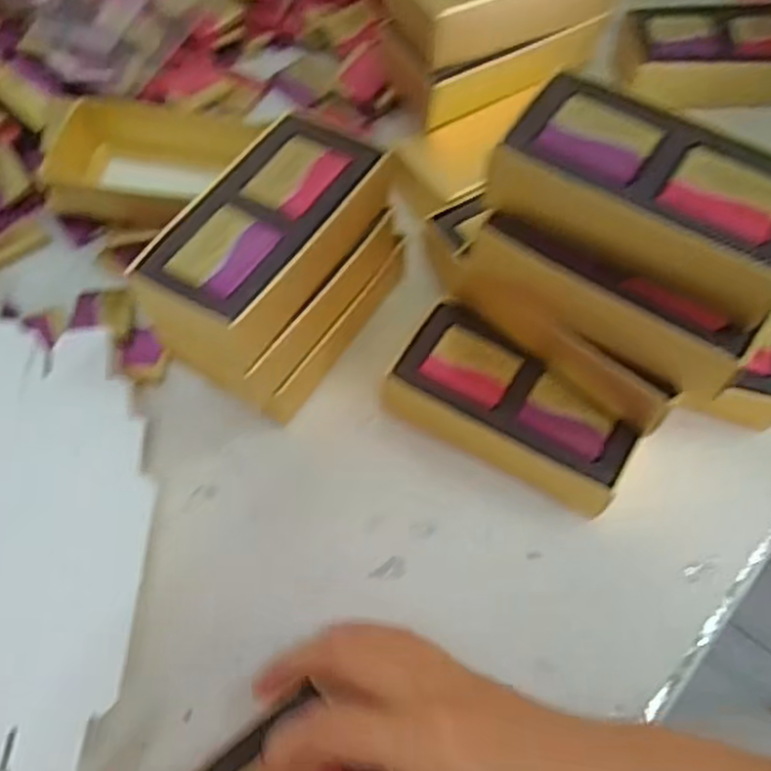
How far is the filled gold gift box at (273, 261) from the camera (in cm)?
31.4
